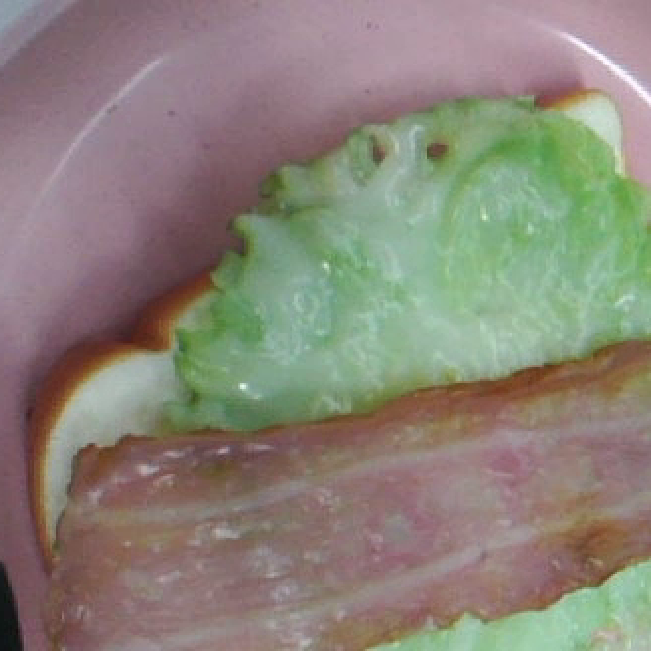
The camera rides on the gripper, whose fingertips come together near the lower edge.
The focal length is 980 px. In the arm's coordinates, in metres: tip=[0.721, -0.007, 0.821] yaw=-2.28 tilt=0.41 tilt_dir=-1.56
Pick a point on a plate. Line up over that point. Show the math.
Plate: pixel (74, 179)
Spot straight below the gripper: (316, 525)
Offset right in the image ≈ -0.038 m
Offset up in the image ≈ 0.058 m
Image right, in the arm's axes = (cos(yaw), sin(yaw)) = (cos(-2.28), sin(-2.28)) = (-0.651, -0.759)
Image up, in the arm's axes = (-sin(yaw), cos(yaw)) = (0.759, -0.651)
Move = offset right × image right + offset up × image up = -0.038 × (-0.651, -0.759) + 0.058 × (0.759, -0.651) = (0.069, -0.009) m
Target = tip + move = (0.721, -0.007) + (0.069, -0.009) = (0.790, -0.016) m
Length of the move = √(0.069² + (-0.009)²) = 0.070 m
Already lined up (within 0.02 m)? 0.070 ≥ 0.02, so no
